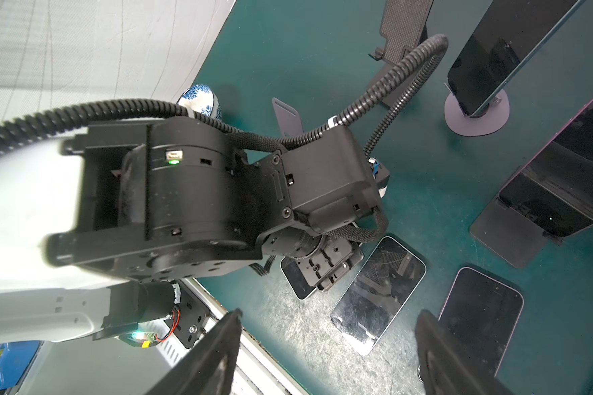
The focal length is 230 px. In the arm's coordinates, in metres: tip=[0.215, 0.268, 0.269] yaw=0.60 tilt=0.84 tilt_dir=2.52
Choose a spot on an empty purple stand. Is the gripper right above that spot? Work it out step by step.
Empty purple stand: pixel (287, 116)
Spot straight below the gripper: (389, 286)
Error right in the picture ≈ -0.107 m
Error up in the picture ≈ 0.212 m
Picture right, in the arm's axes = (cos(yaw), sin(yaw)) = (cos(0.60), sin(0.60)) = (0.825, 0.565)
Picture up, in the arm's axes = (-sin(yaw), cos(yaw)) = (-0.565, 0.825)
Move = error right × picture right + error up × picture up = -0.107 × (0.825, 0.565) + 0.212 × (-0.565, 0.825) = (-0.208, 0.114) m
New position = tip + move = (0.215, 0.268) + (-0.208, 0.114) = (0.007, 0.382) m
Length of the move = √((-0.208)² + 0.114²) = 0.237 m
Lined up (within 0.02 m)? 0.237 ≥ 0.02, so no
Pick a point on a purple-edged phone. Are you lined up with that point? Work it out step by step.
Purple-edged phone: pixel (587, 156)
Spot straight below the gripper: (389, 286)
Error right in the picture ≈ 0.177 m
Error up in the picture ≈ 0.099 m
Picture right, in the arm's axes = (cos(yaw), sin(yaw)) = (cos(0.60), sin(0.60)) = (0.825, 0.565)
Picture up, in the arm's axes = (-sin(yaw), cos(yaw)) = (-0.565, 0.825)
Move = error right × picture right + error up × picture up = 0.177 × (0.825, 0.565) + 0.099 × (-0.565, 0.825) = (0.090, 0.182) m
New position = tip + move = (0.215, 0.268) + (0.090, 0.182) = (0.305, 0.450) m
Length of the move = √(0.090² + 0.182²) = 0.203 m
Lined up (within 0.02 m)? 0.203 ≥ 0.02, so no
